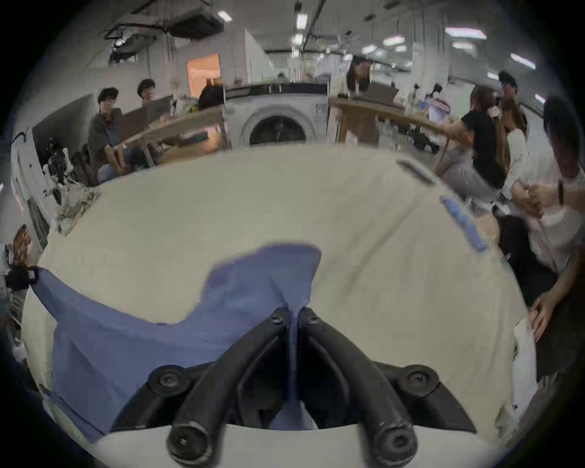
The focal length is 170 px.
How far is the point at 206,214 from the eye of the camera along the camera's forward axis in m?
0.328

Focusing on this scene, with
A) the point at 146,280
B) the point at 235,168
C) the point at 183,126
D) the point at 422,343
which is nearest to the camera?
the point at 422,343

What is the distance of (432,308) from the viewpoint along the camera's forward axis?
185mm

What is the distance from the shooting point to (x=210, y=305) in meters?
0.191

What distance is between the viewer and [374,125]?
1.227m

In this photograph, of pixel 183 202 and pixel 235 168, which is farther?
pixel 235 168

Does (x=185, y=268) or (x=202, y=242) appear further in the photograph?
(x=202, y=242)

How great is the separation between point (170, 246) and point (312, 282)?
0.259 m

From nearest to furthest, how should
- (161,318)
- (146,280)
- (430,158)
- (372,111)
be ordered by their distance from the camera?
1. (161,318)
2. (146,280)
3. (372,111)
4. (430,158)

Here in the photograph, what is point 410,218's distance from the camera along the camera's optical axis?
0.316m

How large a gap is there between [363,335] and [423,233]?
243mm

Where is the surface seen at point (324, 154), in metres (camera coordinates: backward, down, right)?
(-0.539, -0.268, 0.109)

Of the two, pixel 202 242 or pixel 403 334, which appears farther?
pixel 202 242

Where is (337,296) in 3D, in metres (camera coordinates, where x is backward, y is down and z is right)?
(-0.211, 0.081, 0.059)

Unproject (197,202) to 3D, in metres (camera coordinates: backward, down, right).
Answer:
(-0.363, -0.075, -0.223)

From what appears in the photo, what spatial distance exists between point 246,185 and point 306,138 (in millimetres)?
731

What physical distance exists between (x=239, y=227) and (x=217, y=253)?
0.064 m

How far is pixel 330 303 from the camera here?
8.09 inches

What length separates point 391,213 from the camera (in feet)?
1.064

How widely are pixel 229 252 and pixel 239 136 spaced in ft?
2.982

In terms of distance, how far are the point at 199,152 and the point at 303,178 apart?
3.466 ft

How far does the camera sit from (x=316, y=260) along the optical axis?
246mm

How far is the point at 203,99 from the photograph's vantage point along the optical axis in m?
0.765
